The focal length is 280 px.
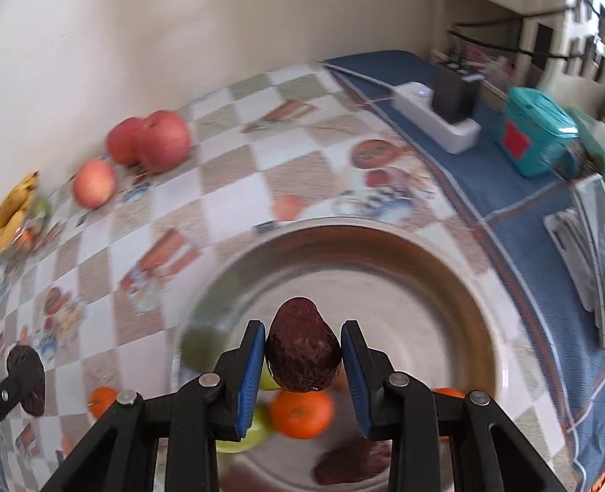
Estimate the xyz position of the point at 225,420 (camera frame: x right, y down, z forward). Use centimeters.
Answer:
(-2.1, 4.7, 6.1)

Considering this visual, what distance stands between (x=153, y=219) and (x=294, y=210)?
0.155m

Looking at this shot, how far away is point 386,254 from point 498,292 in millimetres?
101

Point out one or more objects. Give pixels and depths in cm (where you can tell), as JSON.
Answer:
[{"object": "steel bowl", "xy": [459, 264]}, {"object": "small orange", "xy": [102, 401], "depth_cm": 15.7}, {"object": "dark brown avocado", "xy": [304, 349], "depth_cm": 10.2}, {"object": "white power strip", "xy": [433, 119], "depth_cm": 25.4}, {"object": "green fruit", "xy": [251, 435]}]

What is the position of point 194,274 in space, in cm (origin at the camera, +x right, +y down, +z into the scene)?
(-9.5, 2.4, 22.8)

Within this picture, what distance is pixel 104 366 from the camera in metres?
0.198

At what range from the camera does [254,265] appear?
20.1 centimetres

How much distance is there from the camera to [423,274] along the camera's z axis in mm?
183

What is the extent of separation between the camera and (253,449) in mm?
153

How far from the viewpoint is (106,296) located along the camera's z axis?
0.233 m

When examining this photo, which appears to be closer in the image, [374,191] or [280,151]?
[374,191]

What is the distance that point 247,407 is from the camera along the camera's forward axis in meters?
0.071

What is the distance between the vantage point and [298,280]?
209 millimetres

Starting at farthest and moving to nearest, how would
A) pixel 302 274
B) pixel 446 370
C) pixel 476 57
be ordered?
1. pixel 476 57
2. pixel 302 274
3. pixel 446 370

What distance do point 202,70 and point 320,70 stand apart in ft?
0.608

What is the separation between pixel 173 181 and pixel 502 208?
0.350 meters

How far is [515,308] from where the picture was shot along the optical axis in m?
0.167
